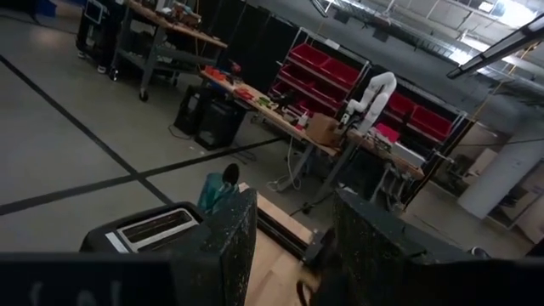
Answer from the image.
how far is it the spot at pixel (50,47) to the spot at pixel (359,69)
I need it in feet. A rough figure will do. Approx. 15 ft
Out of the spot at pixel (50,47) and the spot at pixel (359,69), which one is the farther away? The spot at pixel (359,69)
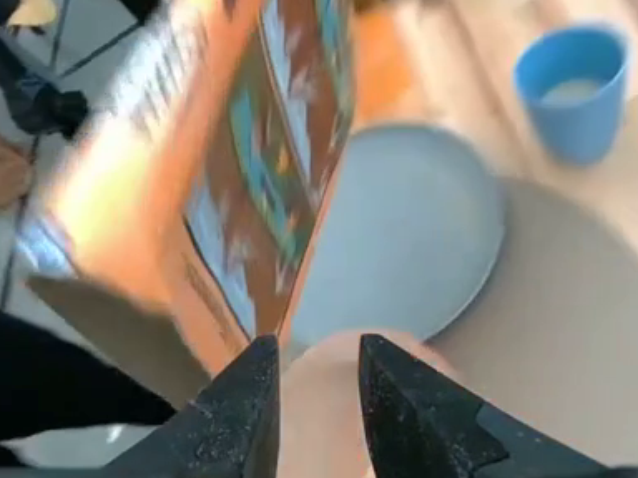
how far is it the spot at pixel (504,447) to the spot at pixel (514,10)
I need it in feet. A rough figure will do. Approx. 2 ft
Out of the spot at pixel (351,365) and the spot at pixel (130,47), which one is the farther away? The spot at pixel (130,47)
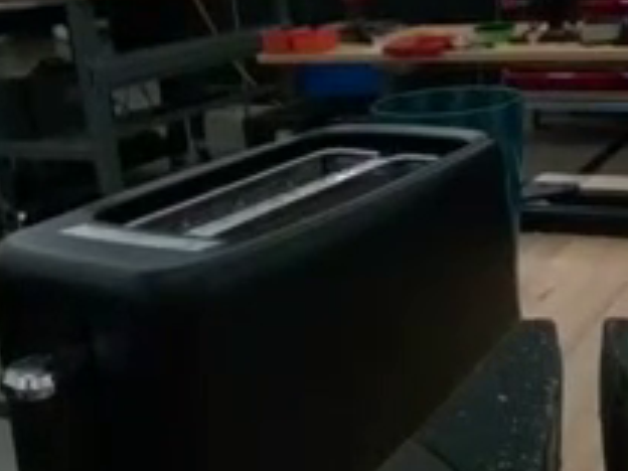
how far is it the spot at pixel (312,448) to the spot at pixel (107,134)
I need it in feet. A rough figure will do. Approx. 11 ft
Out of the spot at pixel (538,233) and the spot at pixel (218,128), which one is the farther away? The spot at pixel (218,128)
